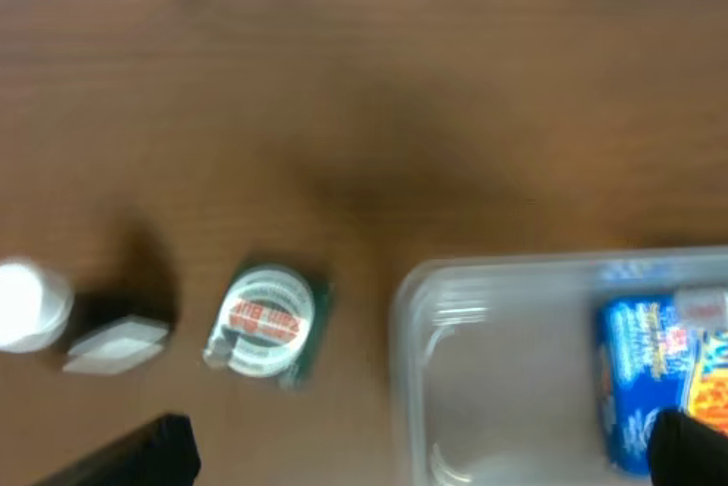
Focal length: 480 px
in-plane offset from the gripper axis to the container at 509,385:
Right: 2.5 inches / down: 5.2 inches.
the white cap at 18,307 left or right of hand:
Left.
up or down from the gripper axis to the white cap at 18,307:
Down.
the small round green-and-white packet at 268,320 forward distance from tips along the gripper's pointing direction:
6.7 inches.
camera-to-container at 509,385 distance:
12.1 inches.
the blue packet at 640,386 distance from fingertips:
9.0 inches.
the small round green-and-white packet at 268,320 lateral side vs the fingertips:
Left.
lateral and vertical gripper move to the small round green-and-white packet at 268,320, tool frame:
Left: 3.4 inches / down: 3.2 inches.
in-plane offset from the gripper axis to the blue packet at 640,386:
Right: 5.3 inches / down: 4.4 inches.
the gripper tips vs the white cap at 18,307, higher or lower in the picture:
Lower.
